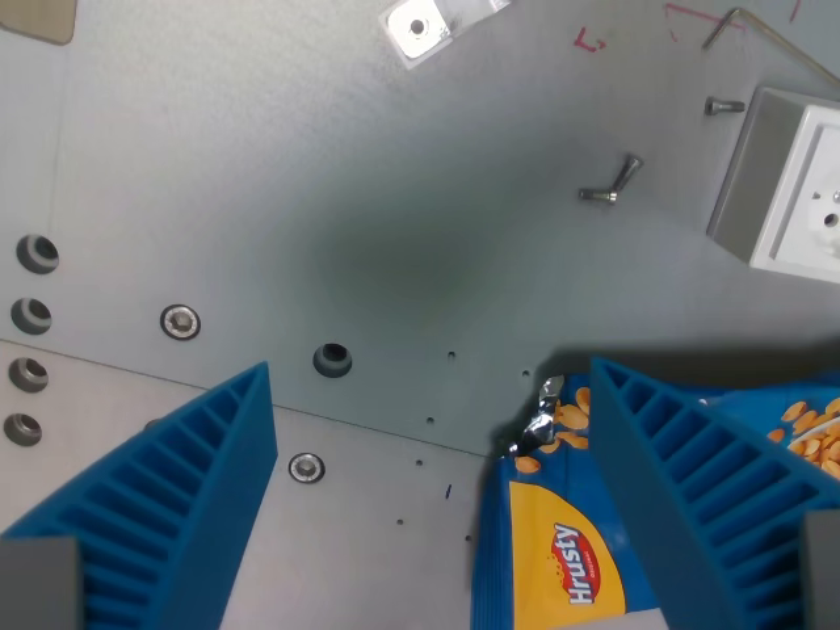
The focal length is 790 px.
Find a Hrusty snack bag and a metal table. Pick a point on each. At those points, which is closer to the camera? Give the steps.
Hrusty snack bag: pixel (565, 551), depth ~ 38.2 cm
Metal table: pixel (394, 197), depth ~ 33.9 cm
Compare the depths: 33.9 < 38.2
Closer to the camera: metal table
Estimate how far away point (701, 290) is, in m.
0.358
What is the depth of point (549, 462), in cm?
35.8
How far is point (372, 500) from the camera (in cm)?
40.6
